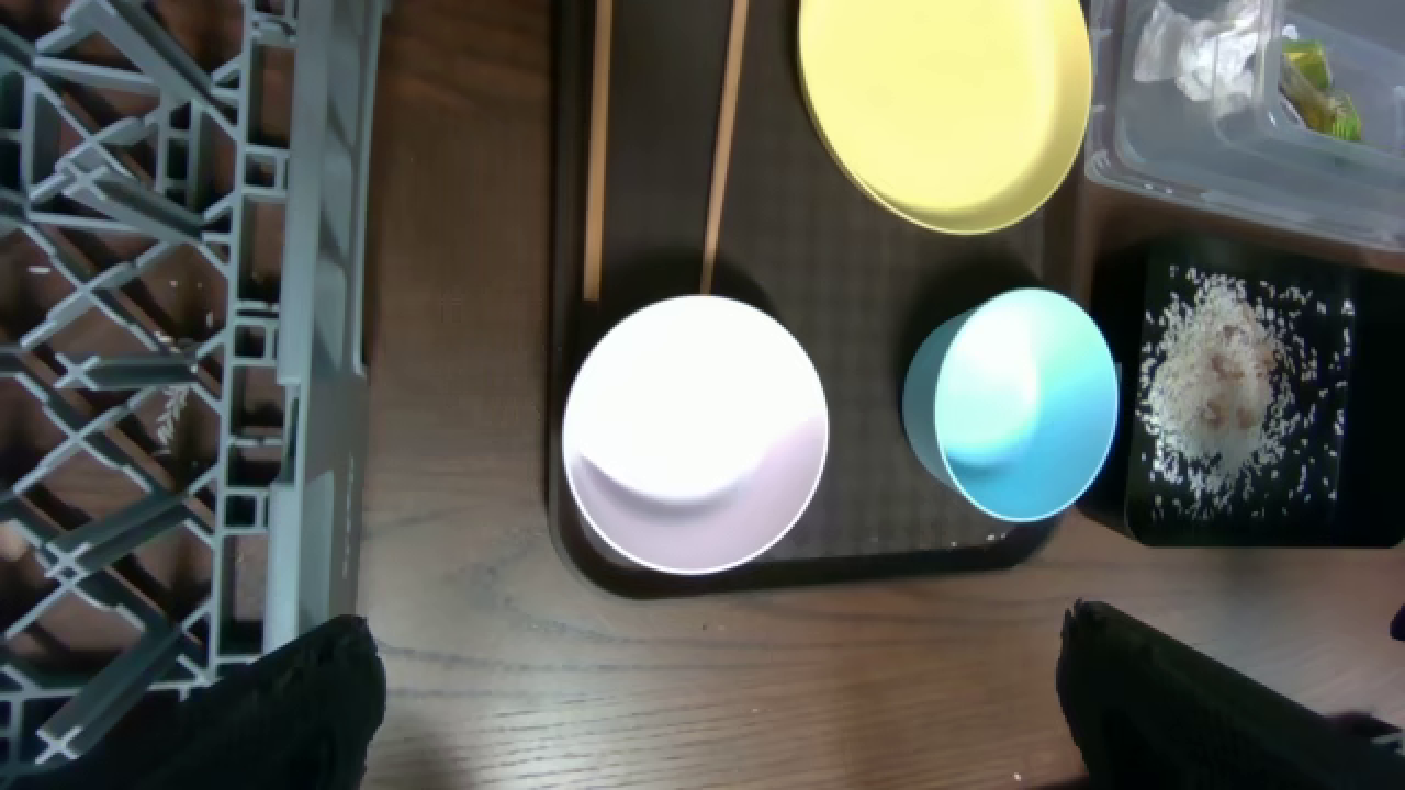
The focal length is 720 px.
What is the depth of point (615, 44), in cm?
33.2
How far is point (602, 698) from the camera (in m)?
0.348
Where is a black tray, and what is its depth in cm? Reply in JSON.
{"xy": [861, 277], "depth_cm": 38.1}
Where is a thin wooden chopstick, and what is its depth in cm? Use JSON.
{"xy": [729, 80], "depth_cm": 34.9}
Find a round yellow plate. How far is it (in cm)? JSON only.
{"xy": [949, 80], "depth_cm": 39.2}
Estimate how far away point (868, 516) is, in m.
0.390
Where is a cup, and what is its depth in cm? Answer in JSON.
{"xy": [1013, 374], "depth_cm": 40.4}
